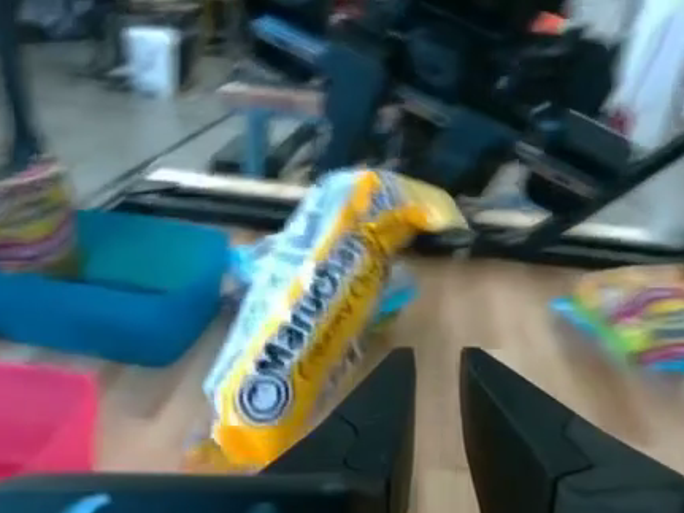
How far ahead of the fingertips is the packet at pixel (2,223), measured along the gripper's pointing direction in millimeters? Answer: 271 millimetres in the pointing direction.
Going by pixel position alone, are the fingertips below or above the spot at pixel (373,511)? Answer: The fingertips appear above the spot at pixel (373,511) in the image.
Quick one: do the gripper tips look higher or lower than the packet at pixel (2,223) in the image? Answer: In the image, the gripper tips appear lower than the packet at pixel (2,223).
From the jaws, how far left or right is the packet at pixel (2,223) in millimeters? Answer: It's 301 millimetres left.
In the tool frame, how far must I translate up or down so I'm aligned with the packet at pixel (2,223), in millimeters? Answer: The gripper should go 30 millimetres down.
